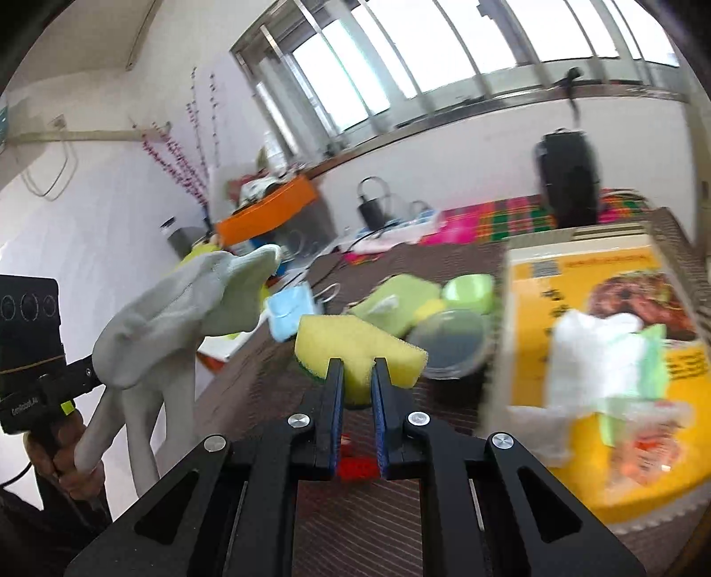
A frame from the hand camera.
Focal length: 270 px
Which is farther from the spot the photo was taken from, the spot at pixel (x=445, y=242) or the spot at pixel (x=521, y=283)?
the spot at pixel (x=445, y=242)
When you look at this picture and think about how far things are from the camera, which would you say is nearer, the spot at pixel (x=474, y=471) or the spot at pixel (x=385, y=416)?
That's the spot at pixel (x=474, y=471).
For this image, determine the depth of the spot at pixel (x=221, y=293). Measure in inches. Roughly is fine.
5 inches from the camera.
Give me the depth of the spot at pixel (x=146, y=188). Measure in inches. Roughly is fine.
The camera is 35 inches from the spot at pixel (x=146, y=188).
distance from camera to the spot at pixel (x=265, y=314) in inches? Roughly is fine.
I'd say 24 inches.
